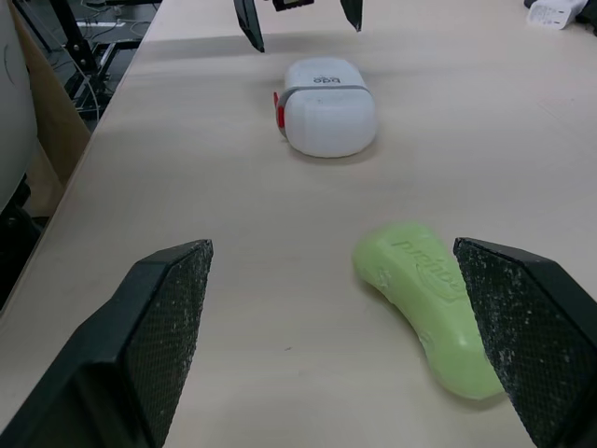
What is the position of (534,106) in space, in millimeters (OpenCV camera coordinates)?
(211, -106, 325)

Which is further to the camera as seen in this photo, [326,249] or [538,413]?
[326,249]

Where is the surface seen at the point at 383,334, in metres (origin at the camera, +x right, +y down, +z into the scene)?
(0.039, 0.052, 0.171)

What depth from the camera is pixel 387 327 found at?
6.84 inches

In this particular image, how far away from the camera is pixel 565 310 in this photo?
2.46 inches

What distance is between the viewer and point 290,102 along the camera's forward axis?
25.9cm

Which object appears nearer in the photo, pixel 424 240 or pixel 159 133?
pixel 424 240

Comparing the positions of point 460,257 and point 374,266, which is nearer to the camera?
point 460,257

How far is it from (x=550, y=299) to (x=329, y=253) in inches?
5.54

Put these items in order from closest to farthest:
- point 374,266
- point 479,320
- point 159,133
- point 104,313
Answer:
point 104,313 < point 479,320 < point 374,266 < point 159,133

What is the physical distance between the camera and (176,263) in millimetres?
77

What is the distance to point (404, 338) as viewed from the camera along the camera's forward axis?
170 mm

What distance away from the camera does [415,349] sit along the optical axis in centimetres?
16.5

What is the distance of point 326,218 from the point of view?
0.220 meters

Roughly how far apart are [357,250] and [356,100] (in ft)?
0.403

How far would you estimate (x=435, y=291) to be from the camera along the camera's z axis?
0.157 m

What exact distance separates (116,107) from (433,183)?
0.920ft

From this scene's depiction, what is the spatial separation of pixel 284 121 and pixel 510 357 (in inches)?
8.87

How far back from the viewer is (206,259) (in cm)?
9.9

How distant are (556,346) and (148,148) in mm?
279

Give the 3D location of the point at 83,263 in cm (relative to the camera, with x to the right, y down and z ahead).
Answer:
(-12.1, 2.2, 20.2)

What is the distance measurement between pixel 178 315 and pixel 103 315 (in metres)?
0.017

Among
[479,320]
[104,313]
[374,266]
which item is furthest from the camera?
[374,266]
